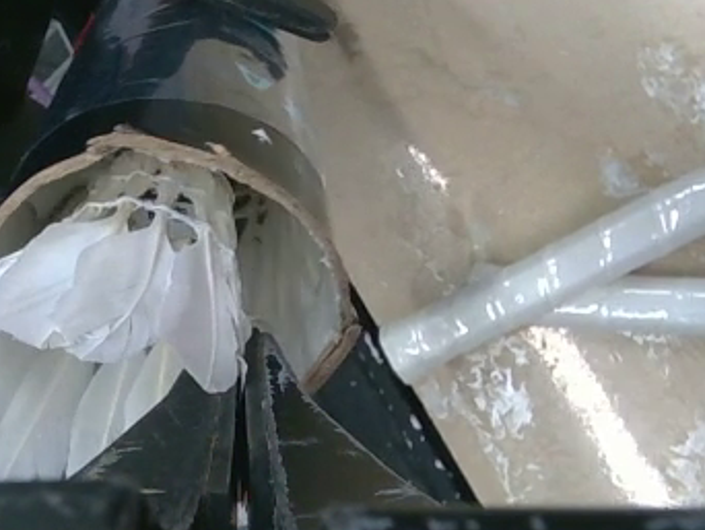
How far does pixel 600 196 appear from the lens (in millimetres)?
395

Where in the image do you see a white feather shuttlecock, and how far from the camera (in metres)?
(91, 328), 0.119 metres

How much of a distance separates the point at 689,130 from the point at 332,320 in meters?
0.29

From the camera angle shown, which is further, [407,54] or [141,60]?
[407,54]

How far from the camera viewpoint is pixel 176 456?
0.08 metres

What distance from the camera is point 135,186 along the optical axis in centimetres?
13.5

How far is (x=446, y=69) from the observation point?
426 millimetres

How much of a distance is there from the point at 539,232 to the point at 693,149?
7.6cm

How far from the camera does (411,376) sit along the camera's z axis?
380 millimetres

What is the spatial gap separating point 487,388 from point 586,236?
0.332 feet

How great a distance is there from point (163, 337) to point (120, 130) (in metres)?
0.04

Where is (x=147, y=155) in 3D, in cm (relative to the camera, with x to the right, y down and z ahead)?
(-3.5, -1.9, 13.7)

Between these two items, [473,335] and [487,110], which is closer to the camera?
[473,335]

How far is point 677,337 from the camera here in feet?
1.25

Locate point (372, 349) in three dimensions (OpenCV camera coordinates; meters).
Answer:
(0.009, 0.045, 0.440)

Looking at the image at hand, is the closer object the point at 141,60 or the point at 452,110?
the point at 141,60

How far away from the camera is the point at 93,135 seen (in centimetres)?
13.7

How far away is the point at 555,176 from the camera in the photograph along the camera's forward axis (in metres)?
0.40
